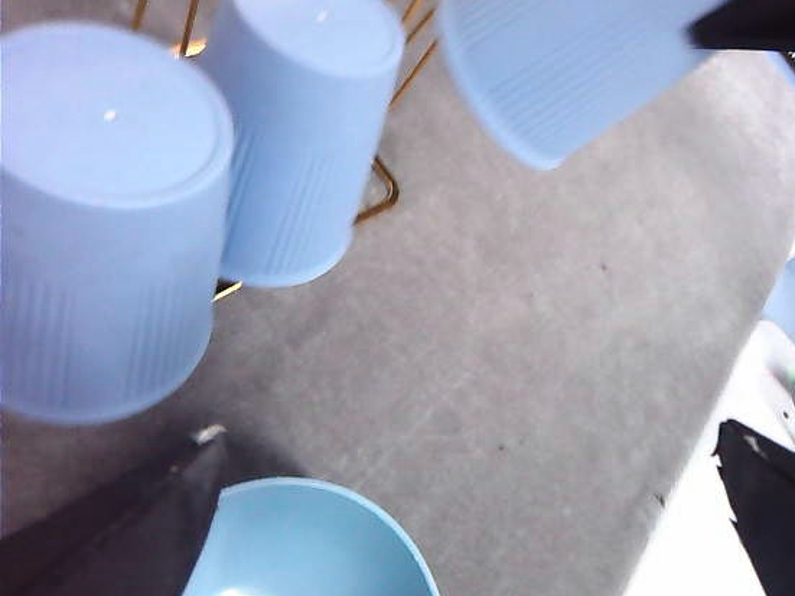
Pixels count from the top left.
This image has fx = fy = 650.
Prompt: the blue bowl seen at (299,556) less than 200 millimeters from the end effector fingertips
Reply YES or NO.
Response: YES

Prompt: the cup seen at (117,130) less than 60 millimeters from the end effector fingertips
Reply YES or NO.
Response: NO

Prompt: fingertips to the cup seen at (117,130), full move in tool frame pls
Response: left: 85 millimeters, up: 51 millimeters and forward: 54 millimeters

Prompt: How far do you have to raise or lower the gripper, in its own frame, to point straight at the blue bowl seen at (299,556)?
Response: down: 116 millimeters

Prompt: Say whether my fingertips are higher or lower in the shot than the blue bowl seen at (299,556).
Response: higher

